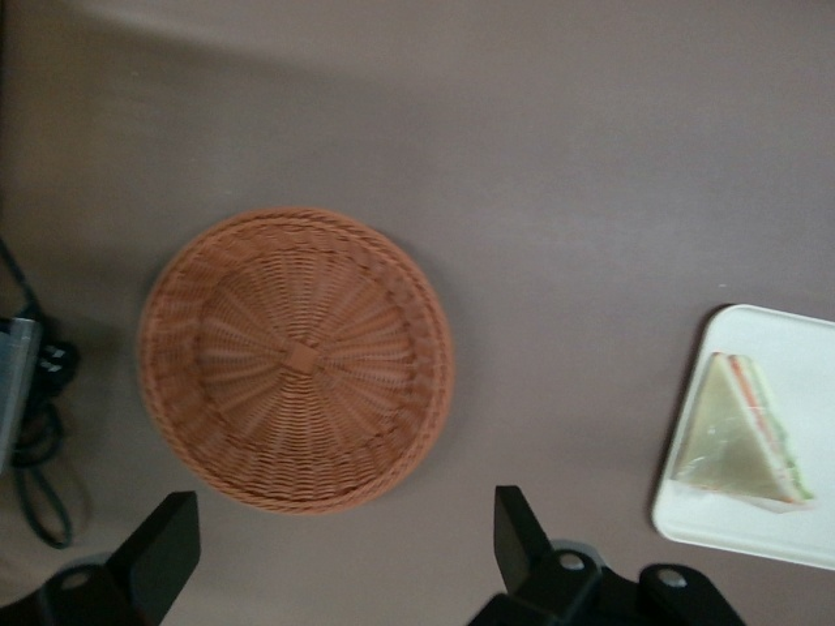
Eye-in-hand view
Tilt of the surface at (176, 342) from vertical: 30 degrees
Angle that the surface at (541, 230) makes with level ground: 0 degrees
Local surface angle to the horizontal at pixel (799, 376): 0 degrees
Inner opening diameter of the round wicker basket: 0.275 metres
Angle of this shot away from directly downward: 8 degrees
